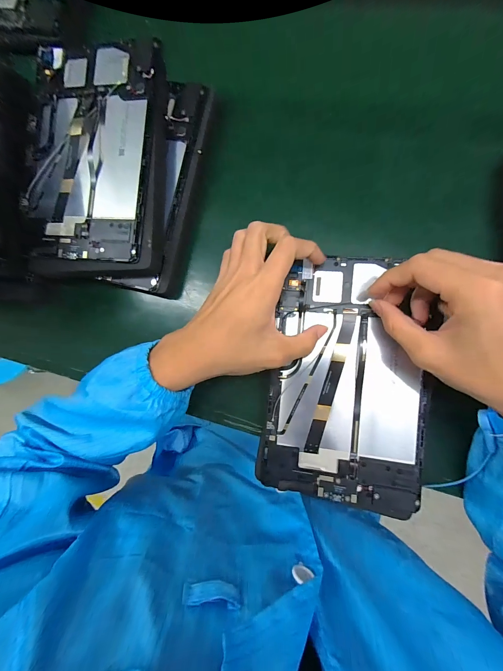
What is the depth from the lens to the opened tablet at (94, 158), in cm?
30.2
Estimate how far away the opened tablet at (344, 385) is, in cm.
26.8
